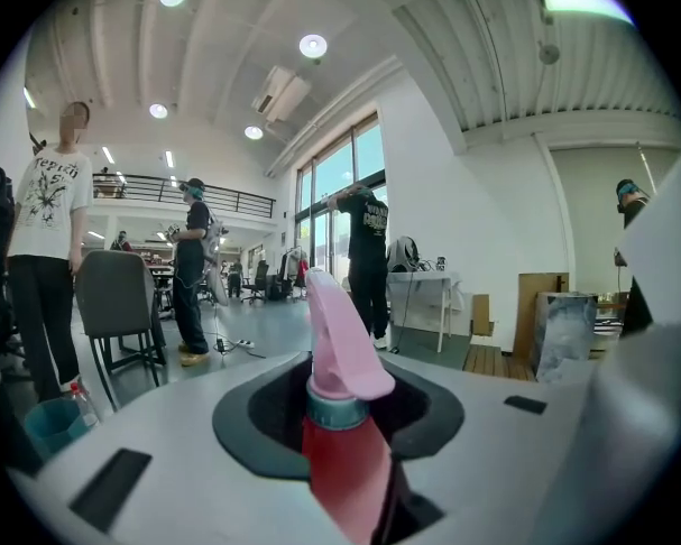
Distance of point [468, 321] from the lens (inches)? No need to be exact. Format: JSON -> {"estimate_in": 67}
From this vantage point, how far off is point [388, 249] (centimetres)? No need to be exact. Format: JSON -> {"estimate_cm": 180}
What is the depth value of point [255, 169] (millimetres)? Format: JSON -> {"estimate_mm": 5060}
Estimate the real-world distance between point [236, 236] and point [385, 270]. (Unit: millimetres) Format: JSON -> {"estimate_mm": 5965}
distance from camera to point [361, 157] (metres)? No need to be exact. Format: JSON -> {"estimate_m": 3.42}
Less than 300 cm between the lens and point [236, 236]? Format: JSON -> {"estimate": false}
